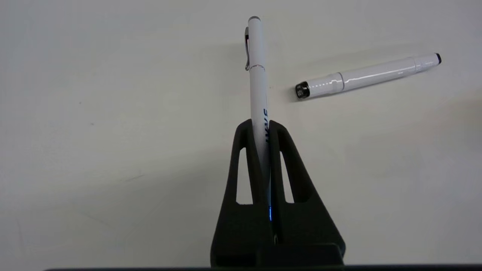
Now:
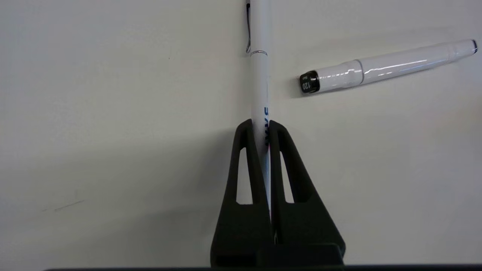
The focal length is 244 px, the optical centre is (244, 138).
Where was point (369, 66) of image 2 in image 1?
[348, 77]
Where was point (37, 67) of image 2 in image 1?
[115, 85]
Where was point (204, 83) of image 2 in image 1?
[225, 93]
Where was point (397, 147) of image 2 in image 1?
[377, 140]
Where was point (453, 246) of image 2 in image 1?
[431, 222]
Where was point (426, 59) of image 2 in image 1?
[396, 70]
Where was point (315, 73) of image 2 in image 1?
[306, 84]
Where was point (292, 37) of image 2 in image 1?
[289, 57]
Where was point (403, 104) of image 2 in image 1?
[381, 106]
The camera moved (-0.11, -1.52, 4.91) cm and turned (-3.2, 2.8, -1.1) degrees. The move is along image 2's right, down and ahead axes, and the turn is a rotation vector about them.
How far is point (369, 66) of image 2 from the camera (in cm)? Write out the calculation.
Match in image 1: (348, 77)
Lens distortion: small
Corrected for the turn = (348, 77) rotated by (3.2, -2.8, 1.1) degrees = (337, 66)
Parallax in x = 337 − 369 = -32 px
Pixels from centre = 337 − 244 = 93 px
Depth = (focal length × move right − pixels from centre × move ahead) / parallax = (244 × (-0.11) − 93 × 4.91) / (-32) = (-26.84 − 456.63) / (-32) = -483.47 / (-32) = 15.1 cm
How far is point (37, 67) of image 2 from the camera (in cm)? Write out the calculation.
Match in image 1: (115, 85)
Lens distortion: small
Corrected for the turn = (115, 85) rotated by (3.2, -2.8, 1.1) degrees = (99, 66)
Parallax in x = 99 − 37 = 62 px
Pixels from centre = 99 − 244 = -145 px
Depth = (focal length × move right − pixels from centre × move ahead) / parallax = (244 × (-0.11) − (-145) × 4.91) / 62 = (-26.84 − (-711.95)) / 62 = 685.11 / 62 = 11.1 cm
